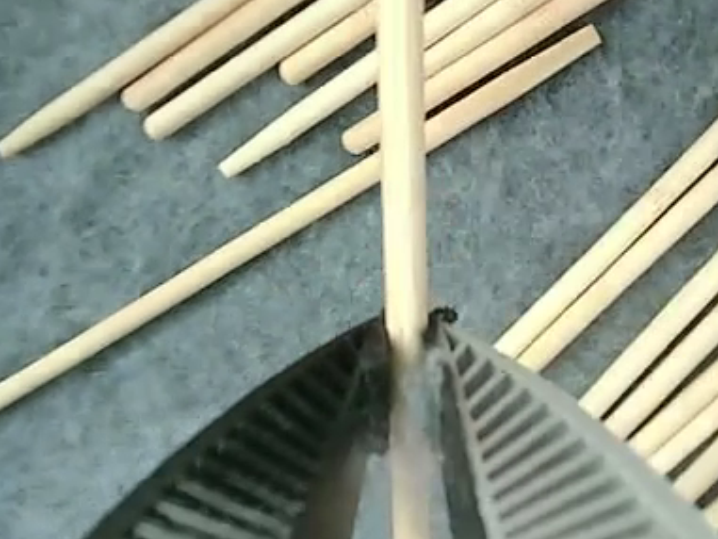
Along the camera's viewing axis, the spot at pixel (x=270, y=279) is 19 cm out.
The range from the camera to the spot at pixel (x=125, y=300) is 20 cm.
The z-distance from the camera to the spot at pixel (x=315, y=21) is 17 cm.
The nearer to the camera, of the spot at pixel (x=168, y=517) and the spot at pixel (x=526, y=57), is the spot at pixel (x=168, y=517).
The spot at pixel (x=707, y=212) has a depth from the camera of 17 cm.
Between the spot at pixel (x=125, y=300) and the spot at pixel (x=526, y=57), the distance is 11 cm.
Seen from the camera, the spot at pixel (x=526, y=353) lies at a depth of 18 cm.
